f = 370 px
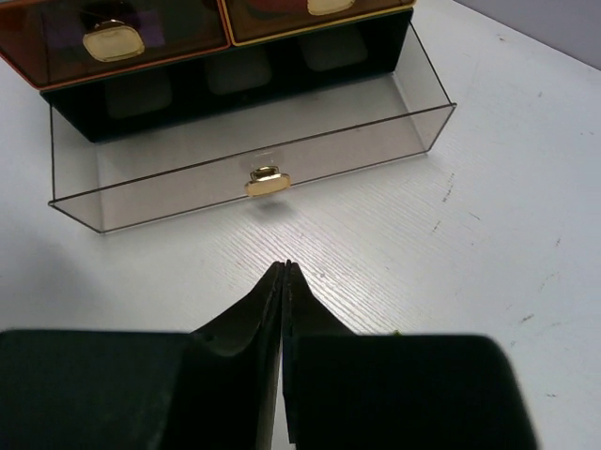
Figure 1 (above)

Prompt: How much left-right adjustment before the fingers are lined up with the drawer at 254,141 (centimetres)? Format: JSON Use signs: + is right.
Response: {"right_cm": -4.3}

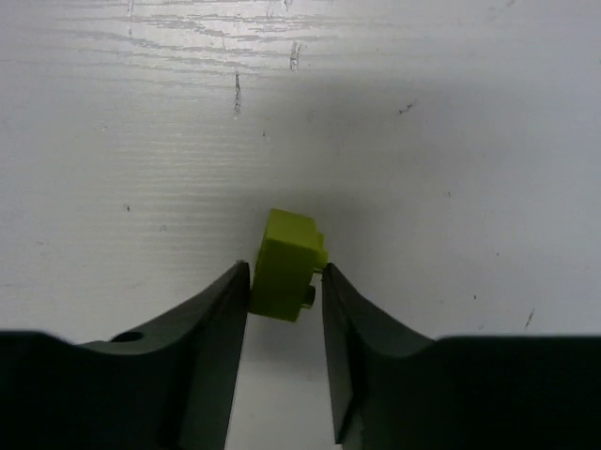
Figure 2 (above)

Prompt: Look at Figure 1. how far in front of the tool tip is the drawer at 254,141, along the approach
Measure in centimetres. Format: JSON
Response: {"result_cm": 22.5}

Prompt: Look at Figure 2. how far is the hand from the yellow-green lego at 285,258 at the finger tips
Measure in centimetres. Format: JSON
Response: {"result_cm": 2.3}

